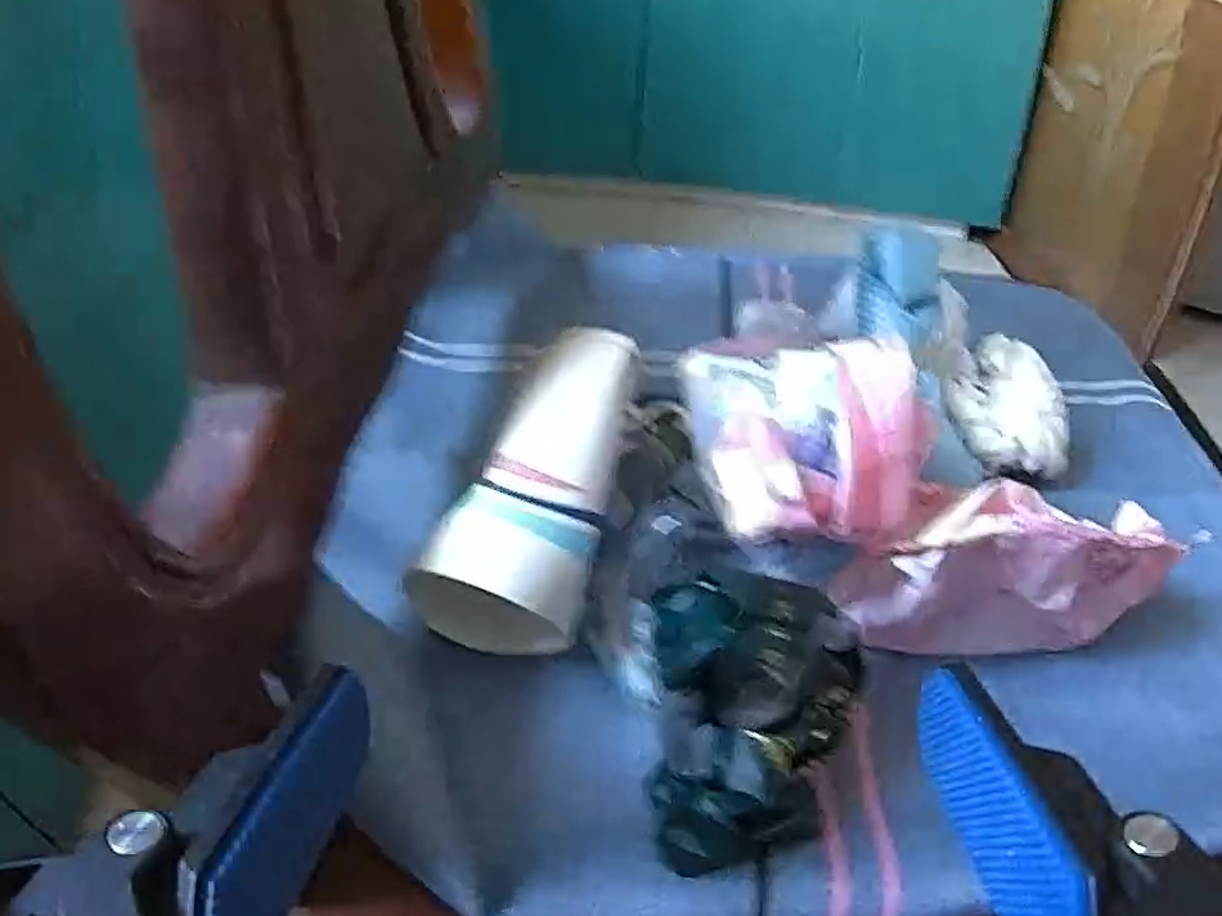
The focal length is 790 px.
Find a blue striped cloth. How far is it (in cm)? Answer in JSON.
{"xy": [503, 782], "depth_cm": 20.6}
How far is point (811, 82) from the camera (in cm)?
144.5
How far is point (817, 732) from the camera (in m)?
0.189
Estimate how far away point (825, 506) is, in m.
0.196
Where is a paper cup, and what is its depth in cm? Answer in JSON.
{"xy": [503, 567], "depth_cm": 21.0}
